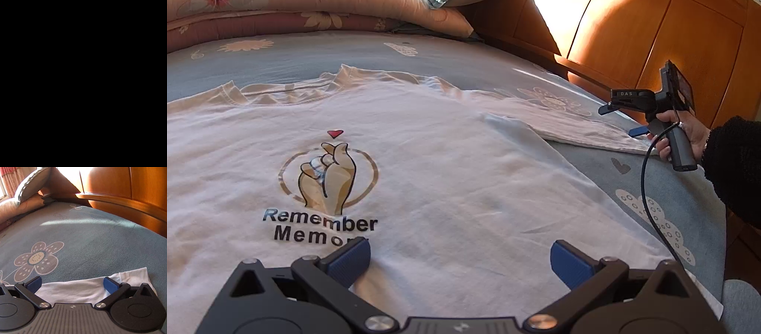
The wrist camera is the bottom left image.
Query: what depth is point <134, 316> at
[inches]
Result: Close to 1.5 inches.
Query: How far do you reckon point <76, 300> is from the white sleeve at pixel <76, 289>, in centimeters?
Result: approx 2.0 centimeters
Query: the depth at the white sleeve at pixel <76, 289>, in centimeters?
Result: I'd say 14.2 centimeters.
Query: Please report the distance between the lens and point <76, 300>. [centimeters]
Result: 12.7 centimeters from the camera.
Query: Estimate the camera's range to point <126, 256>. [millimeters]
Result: About 175 millimeters.
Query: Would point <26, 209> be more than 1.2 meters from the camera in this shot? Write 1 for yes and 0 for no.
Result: 0
